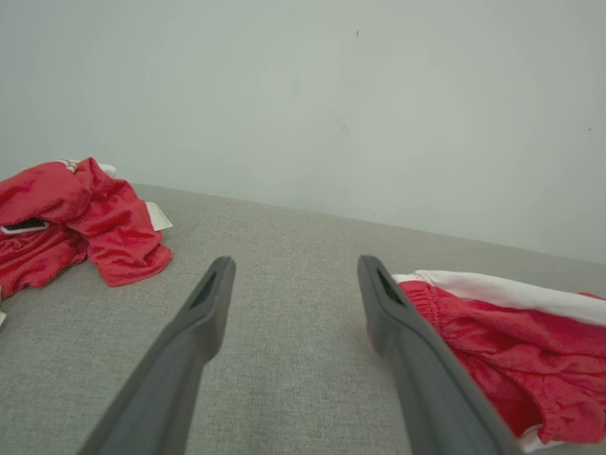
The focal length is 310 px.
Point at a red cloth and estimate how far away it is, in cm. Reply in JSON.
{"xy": [76, 212], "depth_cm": 22.2}
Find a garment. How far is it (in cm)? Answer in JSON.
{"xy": [573, 357], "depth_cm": 17.0}
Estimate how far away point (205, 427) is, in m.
0.161
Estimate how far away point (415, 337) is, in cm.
7.0
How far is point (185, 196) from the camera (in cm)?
40.7
